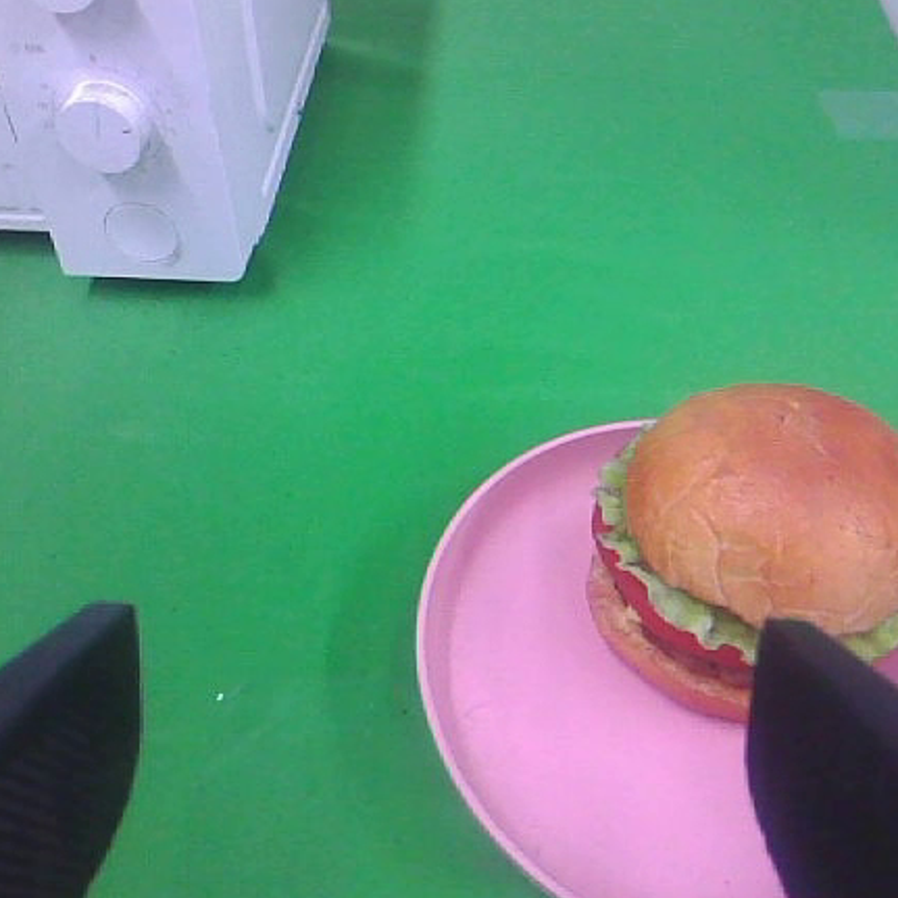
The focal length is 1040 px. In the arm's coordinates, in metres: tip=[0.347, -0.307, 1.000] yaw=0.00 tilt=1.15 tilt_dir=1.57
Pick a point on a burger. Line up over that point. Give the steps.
Burger: at (769, 501)
Going straight down, the gripper lands: below the picture
Error right in the picture ≈ 0.110 m
Error up in the picture ≈ 0.162 m
Picture right, in the arm's axes = (cos(yaw), sin(yaw)) = (cos(0.00), sin(0.00)) = (1.000, 0.000)
Picture up, in the arm's axes = (-sin(yaw), cos(yaw)) = (0.000, 1.000)
Move = error right × picture right + error up × picture up = 0.110 × (1.000, 0.000) + 0.162 × (0.000, 1.000) = (0.110, 0.162) m
Target = tip + move = (0.347, -0.307) + (0.110, 0.162) = (0.457, -0.145) m
Distance to move = √(0.110² + 0.162²) = 0.196 m
Lined up before the move (within 0.02 m)? 0.196 ≥ 0.02, so no
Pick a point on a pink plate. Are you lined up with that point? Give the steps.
Pink plate: at (607, 788)
Going straight down, the gripper lands: below the picture
Error right in the picture ≈ 0.060 m
Error up in the picture ≈ 0.107 m
Picture right, in the arm's axes = (cos(yaw), sin(yaw)) = (cos(0.00), sin(0.00)) = (1.000, 0.000)
Picture up, in the arm's axes = (-sin(yaw), cos(yaw)) = (0.000, 1.000)
Move = error right × picture right + error up × picture up = 0.060 × (1.000, 0.000) + 0.107 × (0.000, 1.000) = (0.060, 0.107) m
Target = tip + move = (0.347, -0.307) + (0.060, 0.107) = (0.407, -0.200) m
Distance to move = √(0.060² + 0.107²) = 0.123 m
Lined up (within 0.02 m)? 0.123 ≥ 0.02, so no
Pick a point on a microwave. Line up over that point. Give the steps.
Microwave: at (103, 101)
Going straight down, the gripper lands: below the picture
Error right in the picture ≈ -0.141 m
Error up in the picture ≈ 0.340 m
Picture right, in the arm's axes = (cos(yaw), sin(yaw)) = (cos(0.00), sin(0.00)) = (1.000, 0.000)
Picture up, in the arm's axes = (-sin(yaw), cos(yaw)) = (0.000, 1.000)
Move = error right × picture right + error up × picture up = -0.141 × (1.000, 0.000) + 0.340 × (0.000, 1.000) = (-0.141, 0.340) m
Target = tip + move = (0.347, -0.307) + (-0.141, 0.340) = (0.206, 0.033) m
Distance to move = √((-0.141)² + 0.340²) = 0.368 m
Lined up before the move (within 0.02 m)? 0.368 ≥ 0.02, so no
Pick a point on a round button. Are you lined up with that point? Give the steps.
Round button: at (138, 230)
Going straight down, the gripper lands: below the picture
Error right in the picture ≈ -0.144 m
Error up in the picture ≈ 0.352 m
Picture right, in the arm's axes = (cos(yaw), sin(yaw)) = (cos(0.00), sin(0.00)) = (1.000, 0.000)
Picture up, in the arm's axes = (-sin(yaw), cos(yaw)) = (0.000, 1.000)
Move = error right × picture right + error up × picture up = -0.144 × (1.000, 0.000) + 0.352 × (0.000, 1.000) = (-0.144, 0.352) m
Target = tip + move = (0.347, -0.307) + (-0.144, 0.352) = (0.203, 0.045) m
Distance to move = √((-0.144)² + 0.352²) = 0.380 m
Lined up (within 0.02 m)? 0.380 ≥ 0.02, so no
